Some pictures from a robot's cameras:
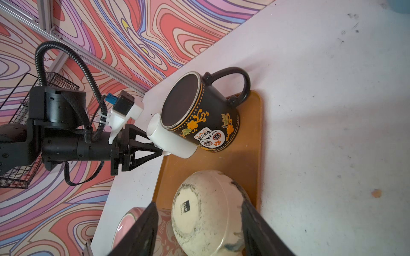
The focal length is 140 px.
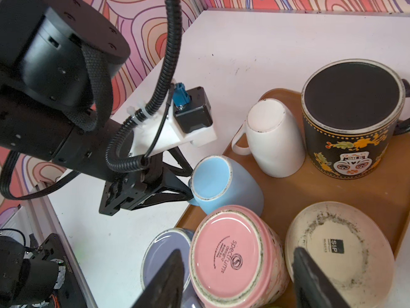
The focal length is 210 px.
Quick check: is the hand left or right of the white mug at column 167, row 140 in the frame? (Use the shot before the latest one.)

right

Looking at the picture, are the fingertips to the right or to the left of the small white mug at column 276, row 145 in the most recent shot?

left

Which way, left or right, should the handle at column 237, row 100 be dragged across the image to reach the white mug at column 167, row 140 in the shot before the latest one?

left

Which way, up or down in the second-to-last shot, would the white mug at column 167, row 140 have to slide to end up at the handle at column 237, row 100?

up

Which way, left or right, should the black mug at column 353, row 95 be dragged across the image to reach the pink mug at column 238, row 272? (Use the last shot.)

left

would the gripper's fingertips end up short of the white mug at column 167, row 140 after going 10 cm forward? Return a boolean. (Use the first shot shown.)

true

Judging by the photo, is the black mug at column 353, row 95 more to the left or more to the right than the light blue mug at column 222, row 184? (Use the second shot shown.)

right

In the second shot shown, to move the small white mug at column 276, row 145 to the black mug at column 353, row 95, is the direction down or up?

up

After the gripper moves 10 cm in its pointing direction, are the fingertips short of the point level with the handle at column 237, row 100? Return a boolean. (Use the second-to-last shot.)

true

